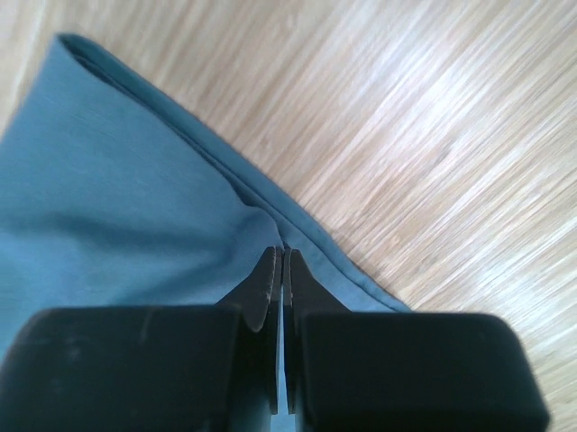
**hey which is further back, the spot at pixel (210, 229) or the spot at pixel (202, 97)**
Of the spot at pixel (210, 229) and the spot at pixel (202, 97), the camera is farther from the spot at pixel (210, 229).

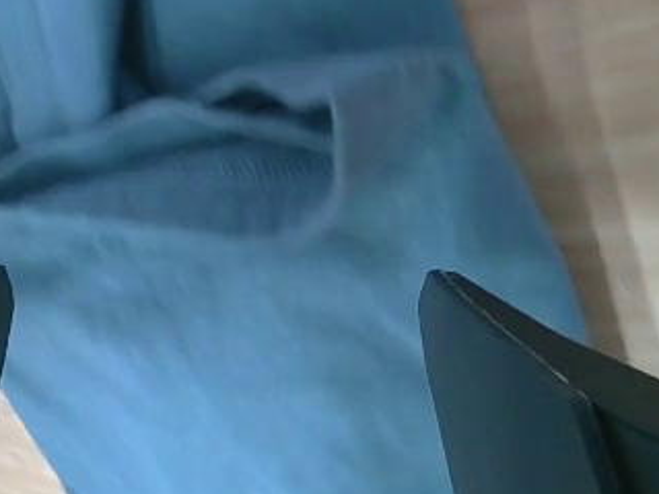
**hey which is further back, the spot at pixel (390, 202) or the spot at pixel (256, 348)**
Of the spot at pixel (390, 202) and the spot at pixel (256, 348), the camera is farther from the spot at pixel (256, 348).

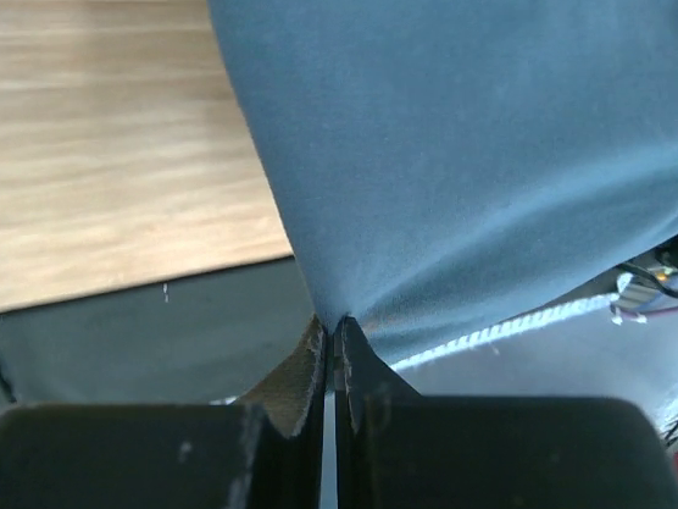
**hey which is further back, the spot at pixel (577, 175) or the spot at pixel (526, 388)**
Of the spot at pixel (577, 175) and the spot at pixel (526, 388), the camera is farther from the spot at pixel (526, 388).

